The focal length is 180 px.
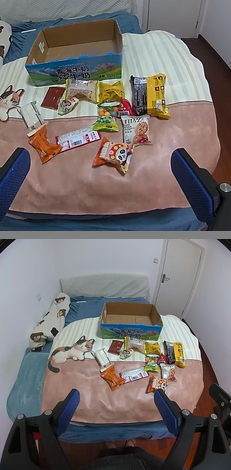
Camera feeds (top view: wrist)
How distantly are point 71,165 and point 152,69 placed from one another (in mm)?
421

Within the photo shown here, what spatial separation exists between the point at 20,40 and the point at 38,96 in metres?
1.218

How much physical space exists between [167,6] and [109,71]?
5.973 feet

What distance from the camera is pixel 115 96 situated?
0.567 metres

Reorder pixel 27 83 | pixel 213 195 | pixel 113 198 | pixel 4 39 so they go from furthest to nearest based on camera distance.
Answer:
pixel 4 39
pixel 27 83
pixel 113 198
pixel 213 195

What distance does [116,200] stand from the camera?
1.487 ft

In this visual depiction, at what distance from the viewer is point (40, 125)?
53.0 cm

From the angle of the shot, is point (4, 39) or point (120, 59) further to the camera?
point (4, 39)

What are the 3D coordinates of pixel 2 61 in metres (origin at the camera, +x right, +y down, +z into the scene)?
(-0.919, -0.429, 1.183)

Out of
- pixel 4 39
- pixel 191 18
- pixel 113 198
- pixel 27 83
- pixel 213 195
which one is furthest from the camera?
pixel 191 18

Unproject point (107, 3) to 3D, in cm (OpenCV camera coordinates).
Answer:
(-6.4, -118.2, 160.7)

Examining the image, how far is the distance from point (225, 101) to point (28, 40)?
202.0 centimetres

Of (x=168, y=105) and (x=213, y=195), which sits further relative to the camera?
(x=168, y=105)

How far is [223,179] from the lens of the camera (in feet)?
3.698

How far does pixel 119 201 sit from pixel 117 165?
109 millimetres

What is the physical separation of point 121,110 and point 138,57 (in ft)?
0.801

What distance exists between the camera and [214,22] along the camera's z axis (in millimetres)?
1768

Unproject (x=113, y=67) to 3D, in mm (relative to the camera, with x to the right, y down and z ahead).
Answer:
(-6, -154, 560)

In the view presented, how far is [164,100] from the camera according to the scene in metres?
0.516

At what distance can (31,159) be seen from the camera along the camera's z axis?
48.9 centimetres

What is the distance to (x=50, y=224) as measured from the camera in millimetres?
586

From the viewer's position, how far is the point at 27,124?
1.720ft

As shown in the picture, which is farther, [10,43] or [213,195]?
[10,43]
